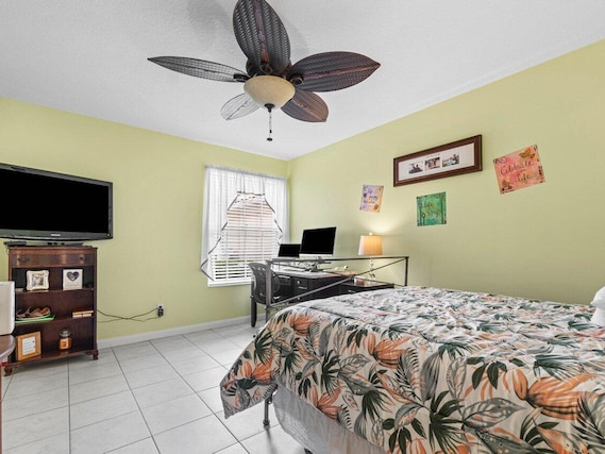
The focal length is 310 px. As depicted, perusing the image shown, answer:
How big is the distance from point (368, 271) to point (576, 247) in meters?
1.72

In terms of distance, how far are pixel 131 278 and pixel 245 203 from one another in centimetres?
160

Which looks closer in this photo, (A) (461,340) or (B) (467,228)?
(A) (461,340)

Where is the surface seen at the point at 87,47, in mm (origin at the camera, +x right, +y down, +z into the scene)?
(-1414, -1188, 2102)

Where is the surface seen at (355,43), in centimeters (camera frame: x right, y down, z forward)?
(35, -120, 199)

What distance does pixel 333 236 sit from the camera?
3491 mm

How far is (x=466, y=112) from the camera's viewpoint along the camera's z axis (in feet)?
8.43

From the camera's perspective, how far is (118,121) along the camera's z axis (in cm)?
333

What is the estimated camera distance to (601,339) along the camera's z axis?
1069 mm

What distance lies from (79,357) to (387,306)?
2.98 meters

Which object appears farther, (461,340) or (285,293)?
(285,293)

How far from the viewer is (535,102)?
2.16m

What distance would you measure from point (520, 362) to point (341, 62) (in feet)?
5.11

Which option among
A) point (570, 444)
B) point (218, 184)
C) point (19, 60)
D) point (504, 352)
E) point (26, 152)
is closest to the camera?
point (570, 444)

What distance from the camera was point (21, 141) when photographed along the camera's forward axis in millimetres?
2906

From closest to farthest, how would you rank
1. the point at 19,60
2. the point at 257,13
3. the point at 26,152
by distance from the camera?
the point at 257,13
the point at 19,60
the point at 26,152

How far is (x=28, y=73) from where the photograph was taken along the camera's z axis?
245 centimetres

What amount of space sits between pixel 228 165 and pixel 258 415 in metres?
3.03

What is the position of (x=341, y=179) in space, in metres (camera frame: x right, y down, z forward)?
(0.50, -0.60, 3.81)

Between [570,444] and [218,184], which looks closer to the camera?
[570,444]

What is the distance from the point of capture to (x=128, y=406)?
207cm

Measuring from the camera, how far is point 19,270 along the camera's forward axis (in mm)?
2760

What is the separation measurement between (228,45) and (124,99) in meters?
1.36
